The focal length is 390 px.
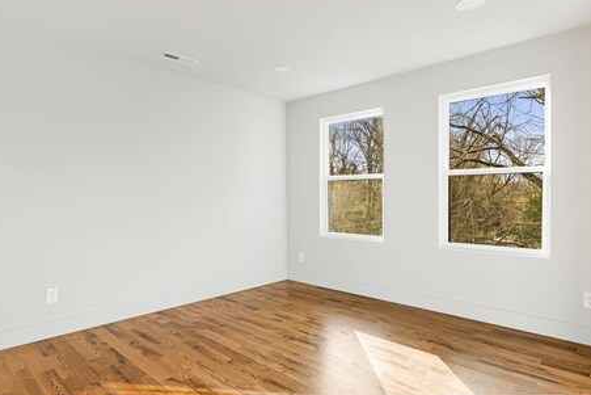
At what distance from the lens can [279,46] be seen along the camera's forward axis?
336 centimetres

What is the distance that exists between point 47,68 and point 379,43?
2.77 metres

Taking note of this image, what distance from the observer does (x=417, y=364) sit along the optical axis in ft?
8.82

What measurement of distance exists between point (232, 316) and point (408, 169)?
232cm

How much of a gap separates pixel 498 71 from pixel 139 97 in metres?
3.33

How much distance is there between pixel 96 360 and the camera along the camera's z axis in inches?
108

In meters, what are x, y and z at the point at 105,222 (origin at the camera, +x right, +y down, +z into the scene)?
(-1.75, 0.23, 3.50)

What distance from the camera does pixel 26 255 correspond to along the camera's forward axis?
9.91 feet

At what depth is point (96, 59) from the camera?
135 inches

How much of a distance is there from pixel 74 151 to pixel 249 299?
2319mm

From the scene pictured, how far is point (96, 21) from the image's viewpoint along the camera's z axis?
2837 mm

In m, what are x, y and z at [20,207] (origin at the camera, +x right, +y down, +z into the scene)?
(-2.18, 0.09, 2.99)

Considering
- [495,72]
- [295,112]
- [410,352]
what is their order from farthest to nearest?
[295,112] → [495,72] → [410,352]

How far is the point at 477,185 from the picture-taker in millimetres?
3686

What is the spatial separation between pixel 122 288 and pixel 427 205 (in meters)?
3.09

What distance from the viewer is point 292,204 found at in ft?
17.2

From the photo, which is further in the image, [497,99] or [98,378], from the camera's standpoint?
[497,99]

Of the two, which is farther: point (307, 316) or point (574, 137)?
point (307, 316)

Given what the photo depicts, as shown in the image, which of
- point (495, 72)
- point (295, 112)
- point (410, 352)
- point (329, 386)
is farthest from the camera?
point (295, 112)

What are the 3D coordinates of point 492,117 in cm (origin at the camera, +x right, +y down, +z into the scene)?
(181, -73, 361)

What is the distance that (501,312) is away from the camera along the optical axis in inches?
136

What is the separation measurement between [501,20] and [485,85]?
0.75 m
